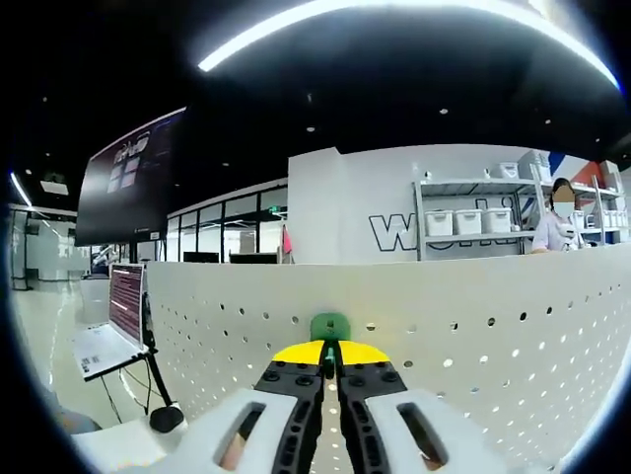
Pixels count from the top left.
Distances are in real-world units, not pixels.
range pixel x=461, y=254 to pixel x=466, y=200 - 67.5 cm
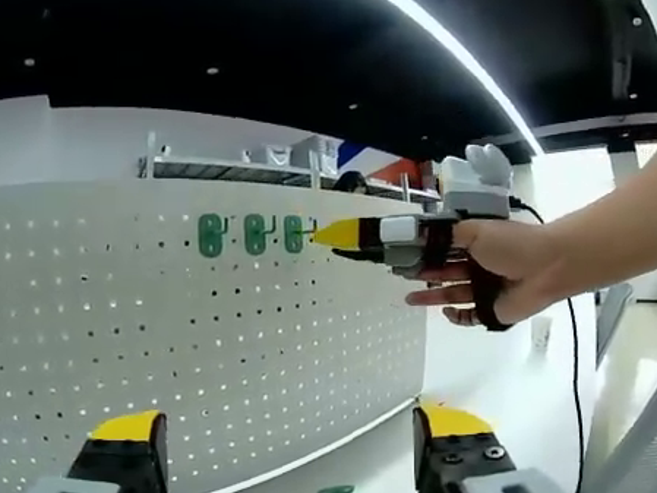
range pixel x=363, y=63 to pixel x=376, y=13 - 64.6 cm
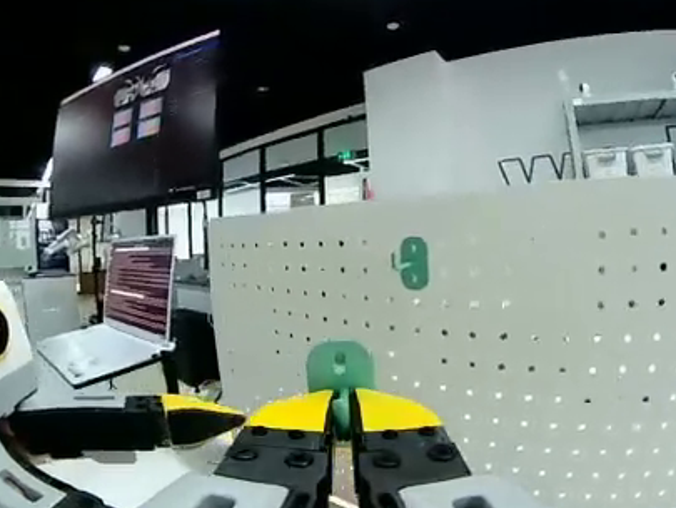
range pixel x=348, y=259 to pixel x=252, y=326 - 17.8 cm
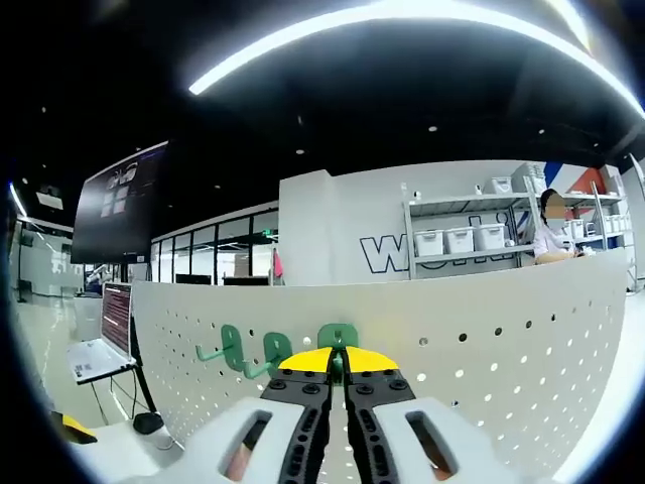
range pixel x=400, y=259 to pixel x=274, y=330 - 247.8 cm
